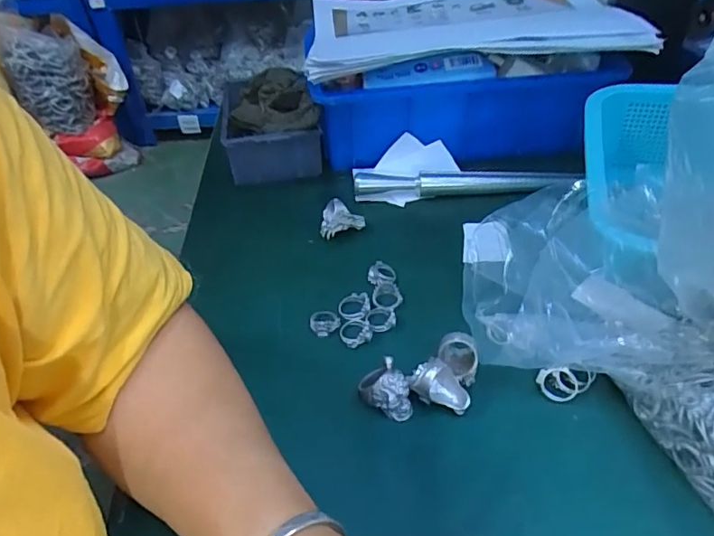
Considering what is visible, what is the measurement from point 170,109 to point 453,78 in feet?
7.515

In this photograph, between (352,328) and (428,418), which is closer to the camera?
(428,418)

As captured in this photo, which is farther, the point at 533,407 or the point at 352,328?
the point at 352,328

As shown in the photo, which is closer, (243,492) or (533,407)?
(243,492)

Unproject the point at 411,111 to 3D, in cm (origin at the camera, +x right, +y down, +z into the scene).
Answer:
(5.1, -14.8, 50.1)

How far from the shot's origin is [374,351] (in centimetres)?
36.2

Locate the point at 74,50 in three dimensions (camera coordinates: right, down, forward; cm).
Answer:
(-124.9, -96.0, 229.0)

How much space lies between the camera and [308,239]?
45.8 centimetres

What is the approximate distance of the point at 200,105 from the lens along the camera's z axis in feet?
8.338

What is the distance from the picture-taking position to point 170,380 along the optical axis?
259 mm

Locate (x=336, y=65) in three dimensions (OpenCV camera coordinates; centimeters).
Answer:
(-1.8, -17.8, 46.5)

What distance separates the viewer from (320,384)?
344 millimetres

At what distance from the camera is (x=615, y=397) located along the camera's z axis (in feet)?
1.073

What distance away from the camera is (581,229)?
0.340m

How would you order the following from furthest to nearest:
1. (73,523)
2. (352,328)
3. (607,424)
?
(352,328), (607,424), (73,523)

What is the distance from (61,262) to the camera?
0.193 m

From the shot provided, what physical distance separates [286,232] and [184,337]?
0.205 meters

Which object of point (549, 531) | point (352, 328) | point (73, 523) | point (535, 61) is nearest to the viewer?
point (73, 523)

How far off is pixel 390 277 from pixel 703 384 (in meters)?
0.213

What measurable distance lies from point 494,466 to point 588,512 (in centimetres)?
5.1

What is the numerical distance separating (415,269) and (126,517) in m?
0.269

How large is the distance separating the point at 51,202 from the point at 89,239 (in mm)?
21

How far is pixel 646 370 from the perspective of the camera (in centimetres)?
29.4
